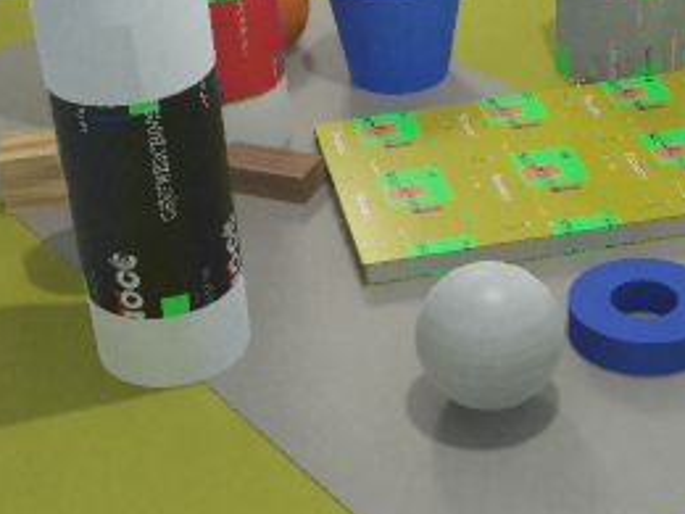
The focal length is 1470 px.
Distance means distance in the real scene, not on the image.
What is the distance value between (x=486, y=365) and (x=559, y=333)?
0.040 meters

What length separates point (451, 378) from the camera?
63.8 cm

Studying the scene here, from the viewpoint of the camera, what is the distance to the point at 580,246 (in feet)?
2.536

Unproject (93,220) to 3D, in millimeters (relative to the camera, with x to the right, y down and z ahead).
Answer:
(-112, -17, 657)

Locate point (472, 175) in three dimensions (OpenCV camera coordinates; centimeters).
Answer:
(7.3, -4.6, 82.2)

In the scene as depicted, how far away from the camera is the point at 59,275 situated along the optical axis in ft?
2.602

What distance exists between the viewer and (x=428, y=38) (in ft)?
3.024

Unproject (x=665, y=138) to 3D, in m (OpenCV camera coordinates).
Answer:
(0.184, -0.068, 0.842)

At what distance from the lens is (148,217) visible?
0.649 m

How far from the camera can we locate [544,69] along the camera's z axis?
963 millimetres

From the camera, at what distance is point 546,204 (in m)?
0.790

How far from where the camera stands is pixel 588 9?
36.16 inches

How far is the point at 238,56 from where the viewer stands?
2.775ft
